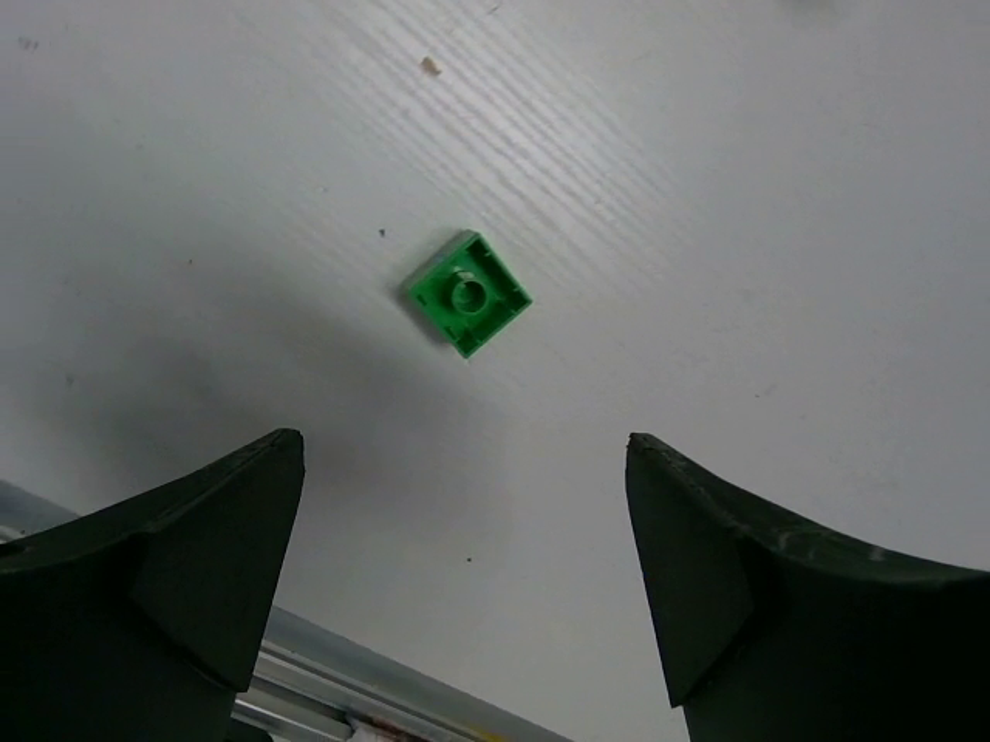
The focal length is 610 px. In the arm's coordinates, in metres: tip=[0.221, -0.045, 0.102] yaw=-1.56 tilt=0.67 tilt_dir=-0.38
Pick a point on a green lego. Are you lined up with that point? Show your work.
Green lego: at (466, 292)
Where the gripper would land if lowered straight down: (405, 358)
Offset right in the picture ≈ 0.020 m
Offset up in the picture ≈ 0.027 m
Picture right, in the arm's axes = (cos(yaw), sin(yaw)) = (cos(-1.56), sin(-1.56)) = (0.011, -1.000)
Picture up, in the arm's axes = (-sin(yaw), cos(yaw)) = (1.000, 0.011)
Move = offset right × picture right + offset up × picture up = 0.020 × (0.011, -1.000) + 0.027 × (1.000, 0.011) = (0.027, -0.020) m
New position = tip + move = (0.221, -0.045) + (0.027, -0.020) = (0.248, -0.065) m
Distance to move = √(0.027² + (-0.020)²) = 0.034 m
Lined up (within 0.02 m)? 0.034 ≥ 0.02, so no
